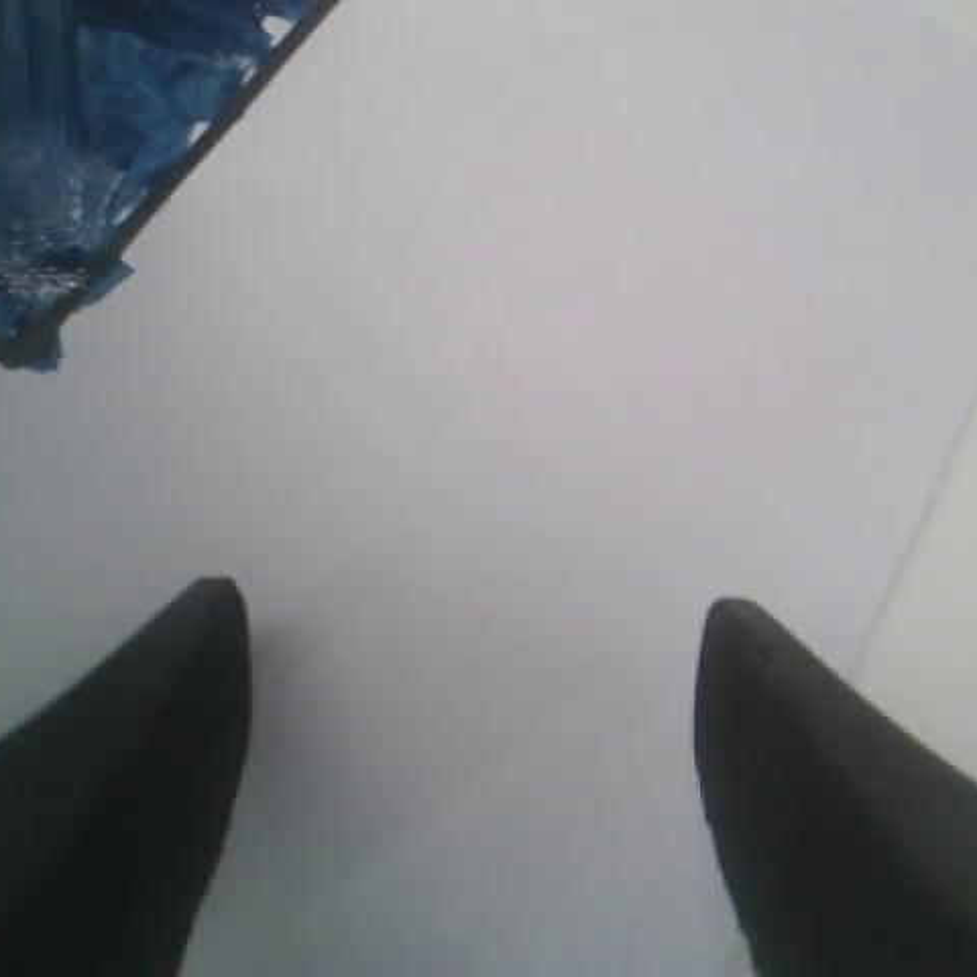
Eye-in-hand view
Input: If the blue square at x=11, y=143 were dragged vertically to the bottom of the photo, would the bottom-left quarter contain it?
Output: Yes.
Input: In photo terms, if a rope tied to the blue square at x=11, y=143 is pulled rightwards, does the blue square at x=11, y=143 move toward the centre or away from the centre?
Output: Toward the centre.
